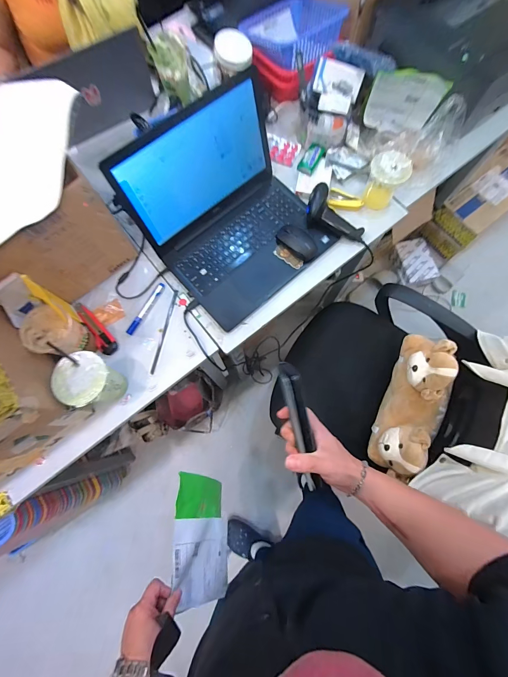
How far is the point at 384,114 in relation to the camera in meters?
0.75

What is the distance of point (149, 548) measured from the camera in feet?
4.42

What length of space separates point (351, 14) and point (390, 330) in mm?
821

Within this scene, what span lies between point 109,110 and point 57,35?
0.42 meters

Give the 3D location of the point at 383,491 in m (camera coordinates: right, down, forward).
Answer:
(0.167, 0.198, 0.398)

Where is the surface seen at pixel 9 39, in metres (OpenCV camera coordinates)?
(-0.743, -0.911, 0.940)

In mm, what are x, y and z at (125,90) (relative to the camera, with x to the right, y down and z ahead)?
(-331, -640, 796)

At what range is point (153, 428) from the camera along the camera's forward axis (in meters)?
1.20

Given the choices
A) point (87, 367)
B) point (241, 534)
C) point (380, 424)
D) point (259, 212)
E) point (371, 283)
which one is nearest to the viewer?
point (87, 367)

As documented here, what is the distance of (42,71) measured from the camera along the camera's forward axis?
707 millimetres

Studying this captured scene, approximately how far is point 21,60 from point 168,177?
0.87 m

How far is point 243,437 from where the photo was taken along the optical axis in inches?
54.46

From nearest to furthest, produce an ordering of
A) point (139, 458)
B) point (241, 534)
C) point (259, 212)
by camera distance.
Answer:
1. point (259, 212)
2. point (241, 534)
3. point (139, 458)

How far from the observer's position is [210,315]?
28.72 inches

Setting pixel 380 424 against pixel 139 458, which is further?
pixel 139 458

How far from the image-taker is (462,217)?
132.5 cm

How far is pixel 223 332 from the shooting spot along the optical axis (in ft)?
2.36

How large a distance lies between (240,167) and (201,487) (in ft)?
2.52

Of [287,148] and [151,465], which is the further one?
[151,465]

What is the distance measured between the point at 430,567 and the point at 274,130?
3.272ft

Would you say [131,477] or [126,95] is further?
[131,477]

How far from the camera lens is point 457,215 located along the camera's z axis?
4.365ft

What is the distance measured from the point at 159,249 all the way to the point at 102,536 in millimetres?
1263
